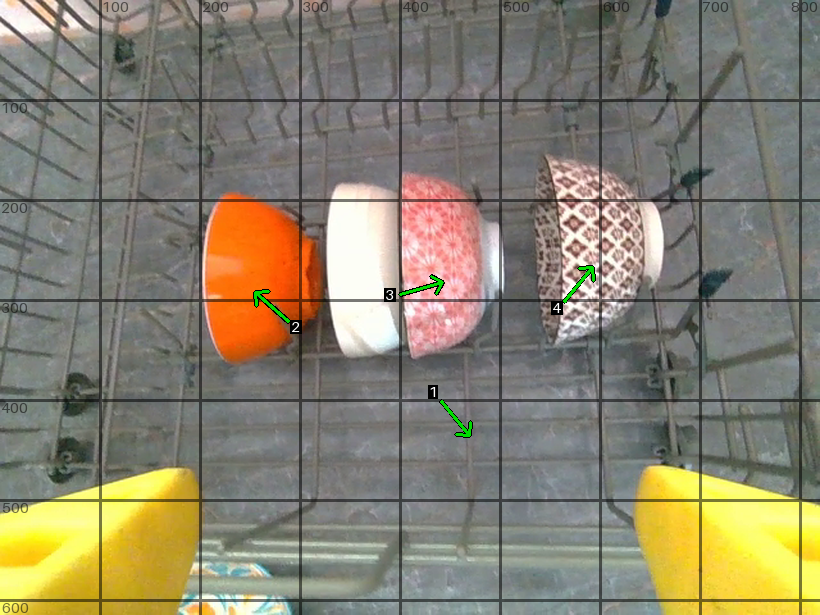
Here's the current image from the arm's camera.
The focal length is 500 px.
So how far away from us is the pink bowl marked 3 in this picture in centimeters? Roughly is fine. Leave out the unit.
27
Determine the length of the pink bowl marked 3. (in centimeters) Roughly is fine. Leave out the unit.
10
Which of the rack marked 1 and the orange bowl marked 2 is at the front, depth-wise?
orange bowl
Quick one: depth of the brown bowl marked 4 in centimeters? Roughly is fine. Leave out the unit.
26
